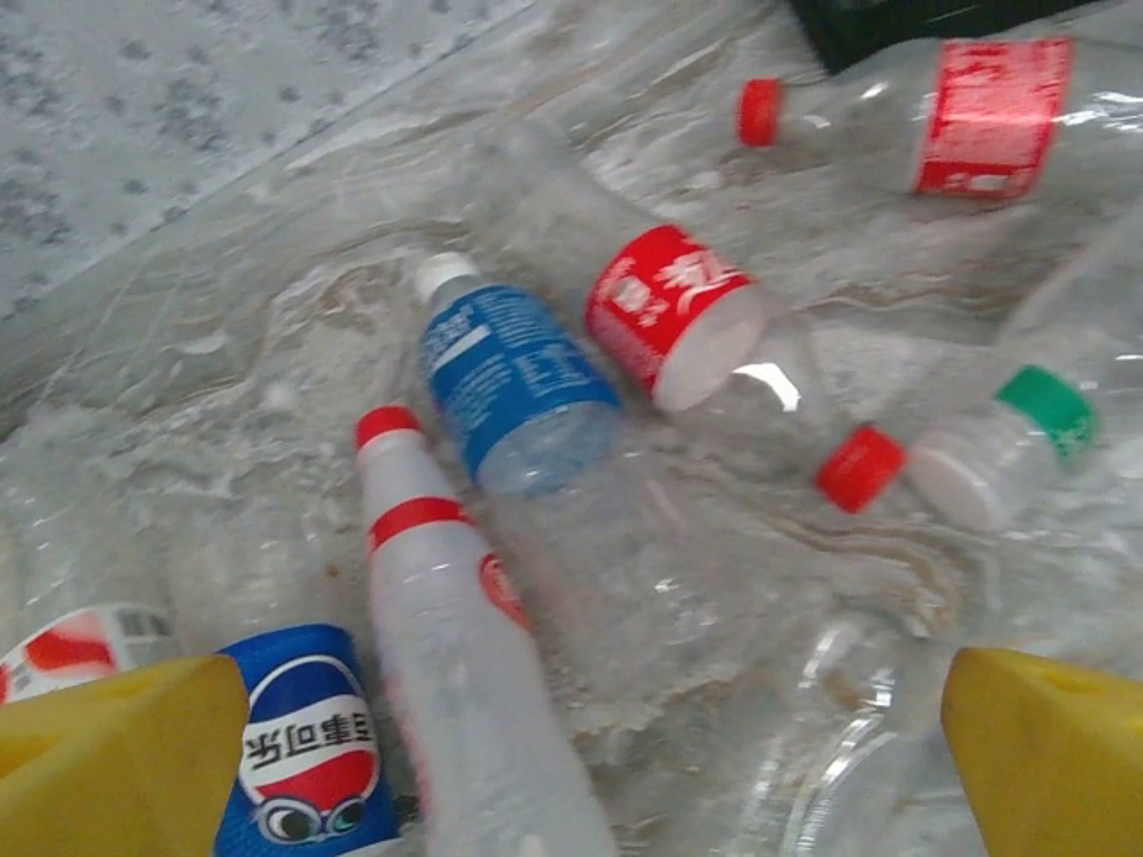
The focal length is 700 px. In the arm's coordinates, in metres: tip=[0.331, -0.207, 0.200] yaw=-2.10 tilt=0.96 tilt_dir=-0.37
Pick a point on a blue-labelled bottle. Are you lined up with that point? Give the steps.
Blue-labelled bottle: pixel (520, 382)
Going straight down, the gripper lands at: (698, 765)
Gap right in the image: about -0.051 m
Gap up in the image: about 0.127 m
Image right, in the arm's axes = (cos(yaw), sin(yaw)) = (cos(-2.10), sin(-2.10)) = (-0.505, -0.863)
Image up, in the arm's axes = (-sin(yaw), cos(yaw)) = (0.863, -0.505)
Move = gap right * image right + gap up * image up = -0.051 * (-0.505, -0.863) + 0.127 * (0.863, -0.505) = (0.135, -0.020) m
Goal = tip + move = (0.331, -0.207) + (0.135, -0.020) = (0.466, -0.227) m
Length of the move = sqrt(0.135^2 + (-0.020)^2) = 0.136 m
Lined up (within 0.02 m)? 0.136 >= 0.02, so no
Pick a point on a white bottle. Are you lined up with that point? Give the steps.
White bottle: pixel (458, 663)
Going straight down, the gripper lands at: (698, 765)
Gap right in the image: about -0.072 m
Gap up in the image: about 0.028 m
Image right, in the arm's axes = (cos(yaw), sin(yaw)) = (cos(-2.10), sin(-2.10)) = (-0.505, -0.863)
Image up, in the arm's axes = (-sin(yaw), cos(yaw)) = (0.863, -0.505)
Move = gap right * image right + gap up * image up = -0.072 * (-0.505, -0.863) + 0.028 * (0.863, -0.505) = (0.061, 0.048) m
Goal = tip + move = (0.331, -0.207) + (0.061, 0.048) = (0.392, -0.159) m
Length of the move = sqrt(0.061^2 + 0.048^2) = 0.078 m
Lined up (within 0.02 m)? 0.078 >= 0.02, so no
